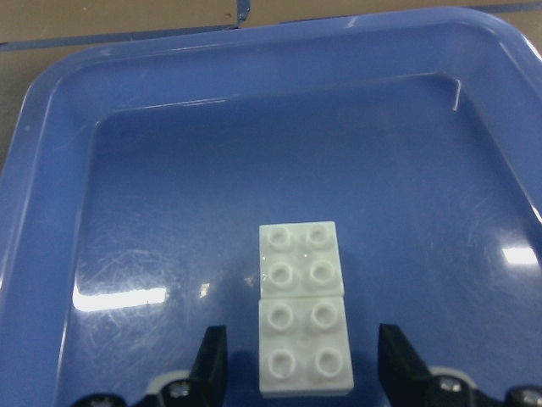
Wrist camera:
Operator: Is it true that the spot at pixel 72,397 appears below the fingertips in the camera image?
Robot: Yes
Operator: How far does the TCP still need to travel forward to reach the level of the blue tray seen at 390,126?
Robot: Approx. 7 cm
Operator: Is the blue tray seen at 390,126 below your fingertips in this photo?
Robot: No
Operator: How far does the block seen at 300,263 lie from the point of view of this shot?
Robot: Approx. 16 cm
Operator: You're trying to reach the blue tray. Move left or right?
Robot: Right
